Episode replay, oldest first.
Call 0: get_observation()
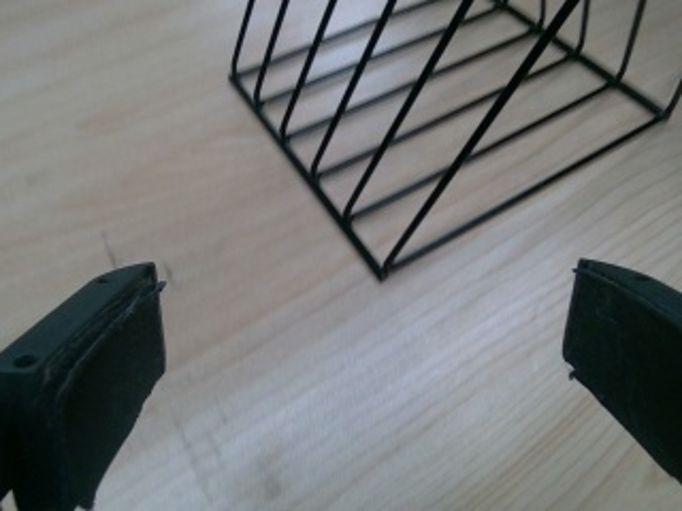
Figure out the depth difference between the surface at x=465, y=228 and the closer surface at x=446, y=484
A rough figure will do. ~55 mm
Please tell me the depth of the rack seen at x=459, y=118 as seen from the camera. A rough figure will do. ~260 mm
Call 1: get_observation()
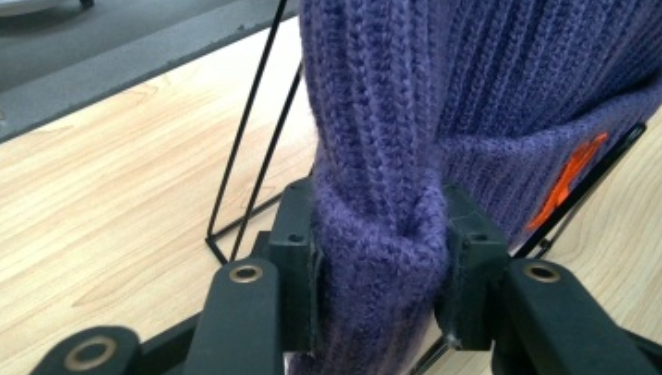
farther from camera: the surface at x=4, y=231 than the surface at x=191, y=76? No
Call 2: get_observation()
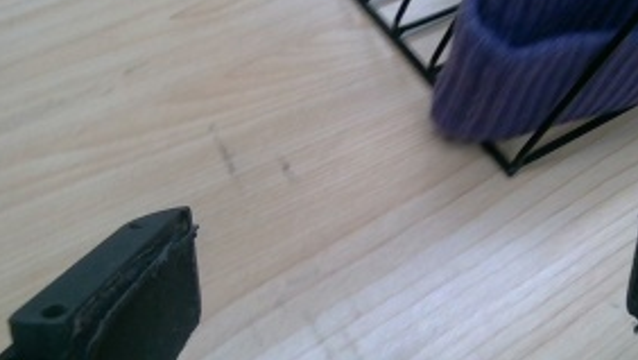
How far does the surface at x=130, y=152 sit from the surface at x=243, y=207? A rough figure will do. ~61 mm
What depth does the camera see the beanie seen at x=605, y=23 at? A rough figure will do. ~164 mm
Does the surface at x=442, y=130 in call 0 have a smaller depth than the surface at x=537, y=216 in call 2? No
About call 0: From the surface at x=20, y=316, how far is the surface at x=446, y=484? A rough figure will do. ~189 mm
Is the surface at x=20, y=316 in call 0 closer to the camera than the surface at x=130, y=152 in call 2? Yes
